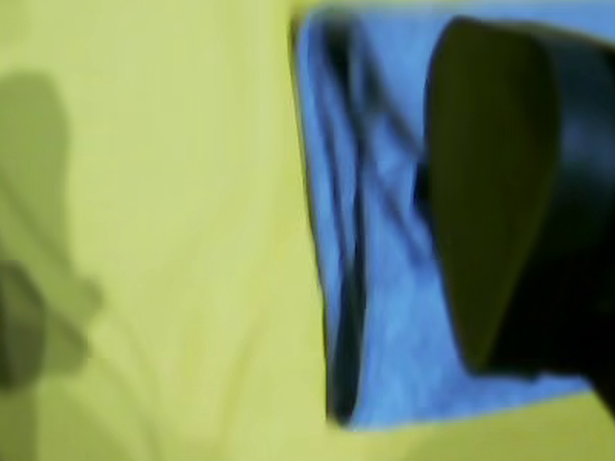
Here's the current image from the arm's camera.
camera range to pixel (395, 208): 11.9 inches
pixel (291, 377) depth from viewpoint: 11.8 inches
dist pixel (437, 312) to pixel (291, 377): 2.2 inches
pixel (437, 312) distance to camera: 12.1 inches
measured distance pixel (154, 414) to pixel (391, 103): 5.3 inches
pixel (395, 208) / pixel (226, 37) distance: 3.4 inches
range delta pixel (523, 441) minus pixel (154, 414): 2.2 inches
distance camera to pixel (391, 103): 11.8 inches
